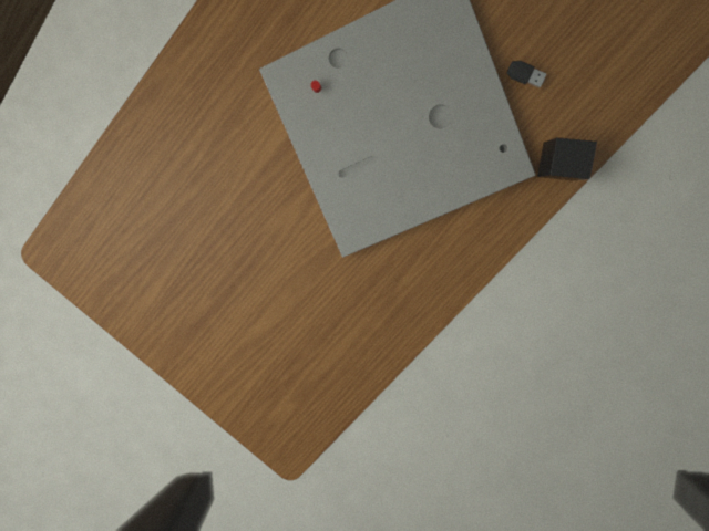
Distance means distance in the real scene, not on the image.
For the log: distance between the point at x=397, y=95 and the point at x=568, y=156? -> Roughly 0.156 m
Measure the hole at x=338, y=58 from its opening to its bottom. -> Roughly 0.005 m
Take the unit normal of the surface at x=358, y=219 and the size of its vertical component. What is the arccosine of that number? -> Roughly 0°
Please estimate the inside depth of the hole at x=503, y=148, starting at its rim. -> Roughly 0.010 m
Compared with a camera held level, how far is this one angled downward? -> Roughly 80°
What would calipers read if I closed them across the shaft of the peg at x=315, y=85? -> Roughly 0.008 m
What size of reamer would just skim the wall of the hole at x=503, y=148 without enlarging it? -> Roughly 0.007 m
